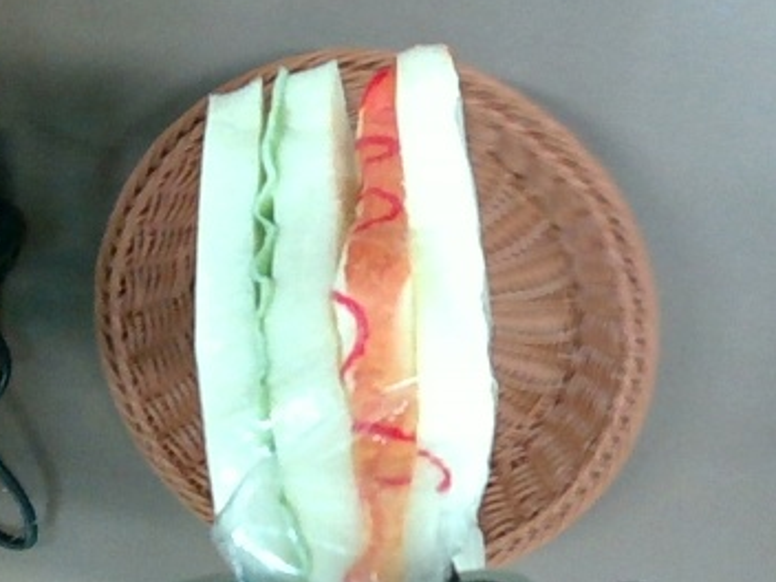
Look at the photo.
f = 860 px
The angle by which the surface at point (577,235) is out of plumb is 29°.
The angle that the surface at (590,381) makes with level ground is 61°.
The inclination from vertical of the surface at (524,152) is 28°.
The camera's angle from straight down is 20°.
